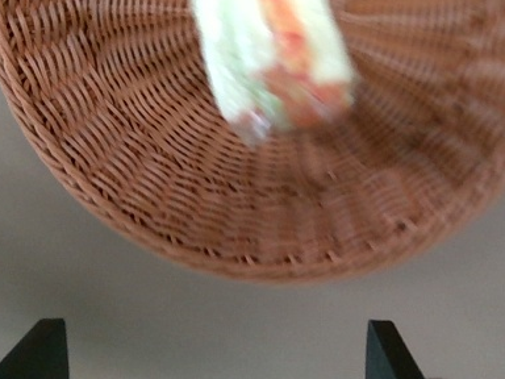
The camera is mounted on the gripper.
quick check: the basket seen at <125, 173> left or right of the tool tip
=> left
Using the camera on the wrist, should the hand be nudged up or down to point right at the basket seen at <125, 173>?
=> up
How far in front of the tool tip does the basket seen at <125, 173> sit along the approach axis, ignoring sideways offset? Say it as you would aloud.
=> fifteen centimetres
